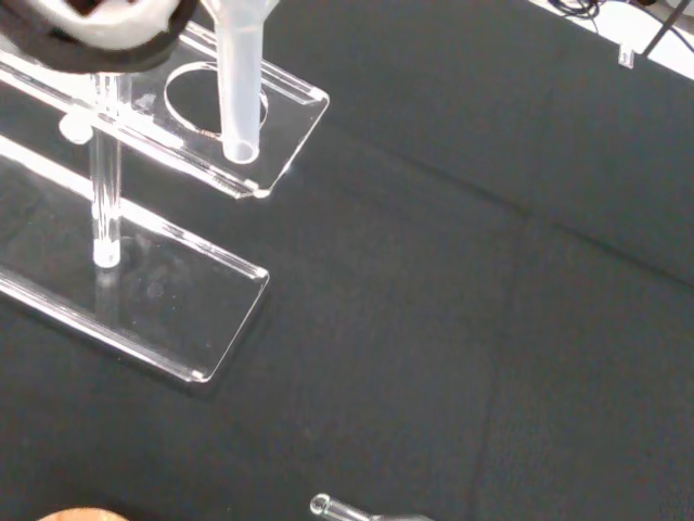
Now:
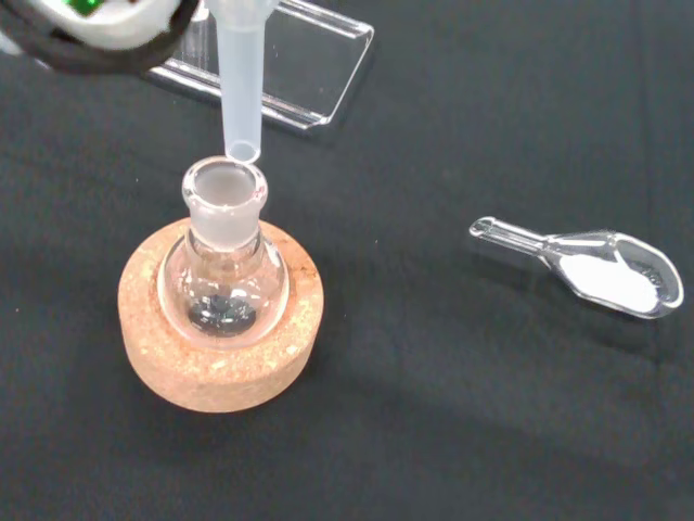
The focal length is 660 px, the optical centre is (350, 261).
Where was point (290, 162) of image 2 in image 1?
[166, 420]
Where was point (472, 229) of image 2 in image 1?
[312, 505]
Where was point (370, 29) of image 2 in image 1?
[266, 275]
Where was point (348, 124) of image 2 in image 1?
[228, 376]
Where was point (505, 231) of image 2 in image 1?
[339, 512]
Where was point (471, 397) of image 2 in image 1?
out of view
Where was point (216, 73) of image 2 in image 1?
[116, 321]
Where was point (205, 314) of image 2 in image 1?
out of view
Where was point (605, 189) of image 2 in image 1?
[444, 449]
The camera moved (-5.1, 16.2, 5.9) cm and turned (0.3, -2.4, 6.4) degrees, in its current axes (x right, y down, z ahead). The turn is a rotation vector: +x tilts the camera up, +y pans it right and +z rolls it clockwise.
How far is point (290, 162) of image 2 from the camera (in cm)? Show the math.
Match in image 1: (166, 420)
Lens distortion: small
Without the rotation = (166, 420) rotated by (-0.3, 2.4, -6.4) degrees = (214, 440)
Shift in y = 440 - 162 = 278 px
Pixels from centre = 440 - 261 = 179 px
Depth = (focal length × move down - pixels from centre × move ahead) / shift = (660 × 16.2 - 179 × 5.9) / 278 = (10692 - 1056.1) / 278 = 9635.9 / 278 = 34.7 cm
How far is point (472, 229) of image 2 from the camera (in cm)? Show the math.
Match in image 1: (312, 505)
Lens distortion: small
Without the rotation = (312, 505) rotated by (-0.3, 2.4, -6.4) degrees = (367, 510)
Shift in y = 510 - 229 = 281 px
Pixels from centre = 510 - 261 = 249 px
Depth = (focal length × move down - pixels from centre × move ahead) / shift = (660 × 16.2 - 249 × 5.9) / 281 = (10692 - 1469.1) / 281 = 9222.9 / 281 = 32.8 cm
